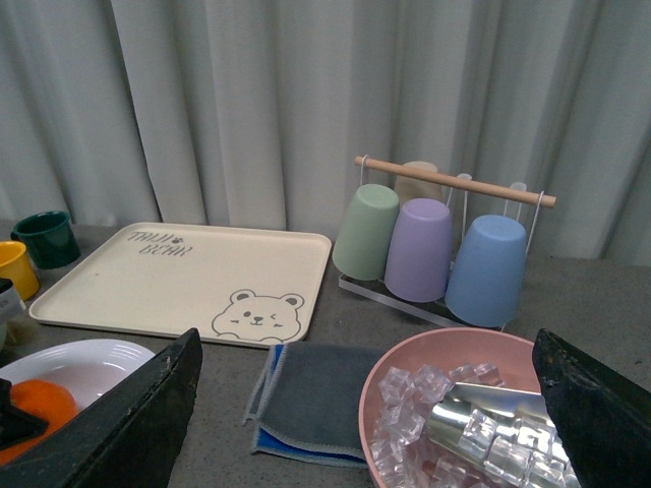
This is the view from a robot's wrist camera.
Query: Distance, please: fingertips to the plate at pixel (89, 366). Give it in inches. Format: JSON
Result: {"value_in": 17.5}
